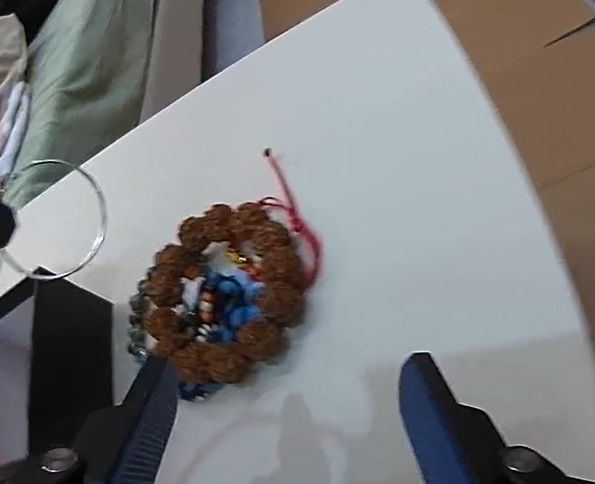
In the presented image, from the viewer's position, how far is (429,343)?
6.93 inches

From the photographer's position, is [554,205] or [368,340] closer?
[368,340]

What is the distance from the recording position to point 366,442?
6.76 inches

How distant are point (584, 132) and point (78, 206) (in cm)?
67.3

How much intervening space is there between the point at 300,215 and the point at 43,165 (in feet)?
1.459

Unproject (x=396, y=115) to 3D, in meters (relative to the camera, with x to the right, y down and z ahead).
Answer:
(0.050, -0.063, 0.235)

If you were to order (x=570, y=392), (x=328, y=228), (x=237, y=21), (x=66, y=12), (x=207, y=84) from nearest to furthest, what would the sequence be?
(x=570, y=392) → (x=328, y=228) → (x=207, y=84) → (x=66, y=12) → (x=237, y=21)

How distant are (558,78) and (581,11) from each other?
0.177 m

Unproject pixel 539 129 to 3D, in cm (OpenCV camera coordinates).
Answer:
(37.3, -17.1, 67.2)

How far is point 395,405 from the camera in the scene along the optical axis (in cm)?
17.3

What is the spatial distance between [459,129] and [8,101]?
0.691 meters

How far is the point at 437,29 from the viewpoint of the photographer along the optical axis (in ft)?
0.799

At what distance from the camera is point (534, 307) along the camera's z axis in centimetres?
15.8

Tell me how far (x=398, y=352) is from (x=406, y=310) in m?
0.017

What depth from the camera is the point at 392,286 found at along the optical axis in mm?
196

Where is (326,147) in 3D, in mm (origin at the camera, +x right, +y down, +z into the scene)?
(15, -49, 252)

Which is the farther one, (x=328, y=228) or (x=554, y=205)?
(x=554, y=205)

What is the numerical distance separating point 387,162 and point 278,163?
2.67 inches

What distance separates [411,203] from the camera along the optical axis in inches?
8.18

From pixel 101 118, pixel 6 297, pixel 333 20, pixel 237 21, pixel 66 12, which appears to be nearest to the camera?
pixel 6 297

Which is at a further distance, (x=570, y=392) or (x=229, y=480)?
(x=229, y=480)

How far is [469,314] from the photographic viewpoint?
17.2 cm

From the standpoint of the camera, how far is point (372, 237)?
0.212 m
